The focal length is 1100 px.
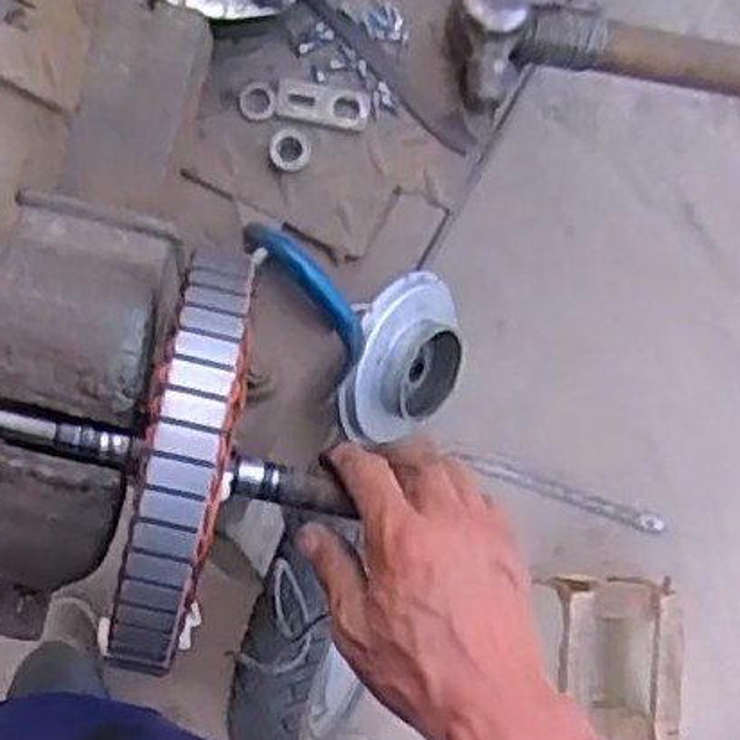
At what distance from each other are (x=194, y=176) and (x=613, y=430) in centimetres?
95.0

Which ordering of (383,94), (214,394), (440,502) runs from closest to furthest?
(214,394), (440,502), (383,94)

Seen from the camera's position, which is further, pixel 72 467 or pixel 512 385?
pixel 512 385

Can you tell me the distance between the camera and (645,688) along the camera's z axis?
1.339 metres

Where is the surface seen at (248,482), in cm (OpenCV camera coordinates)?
(-5.8, 5.4, 52.0)

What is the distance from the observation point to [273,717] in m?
1.046

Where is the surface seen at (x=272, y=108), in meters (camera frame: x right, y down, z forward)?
(-0.066, -0.167, 0.742)

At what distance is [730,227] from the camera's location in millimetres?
1635

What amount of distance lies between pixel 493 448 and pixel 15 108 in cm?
95.8

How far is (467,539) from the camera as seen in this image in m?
0.480

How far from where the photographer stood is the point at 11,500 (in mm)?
505

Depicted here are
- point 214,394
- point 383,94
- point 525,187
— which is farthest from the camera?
point 525,187

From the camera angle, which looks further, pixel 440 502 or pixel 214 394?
pixel 440 502

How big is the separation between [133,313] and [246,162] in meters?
0.234

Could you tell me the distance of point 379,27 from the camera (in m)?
0.765

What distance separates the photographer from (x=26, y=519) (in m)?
0.509

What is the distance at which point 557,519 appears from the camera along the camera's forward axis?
1.518 meters

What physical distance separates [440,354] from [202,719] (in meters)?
0.551

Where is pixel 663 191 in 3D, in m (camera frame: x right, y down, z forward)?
(0.392, -0.234, 1.585)

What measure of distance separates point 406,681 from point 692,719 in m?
1.157

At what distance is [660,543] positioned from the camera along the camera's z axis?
59.33 inches

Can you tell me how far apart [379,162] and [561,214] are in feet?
2.759
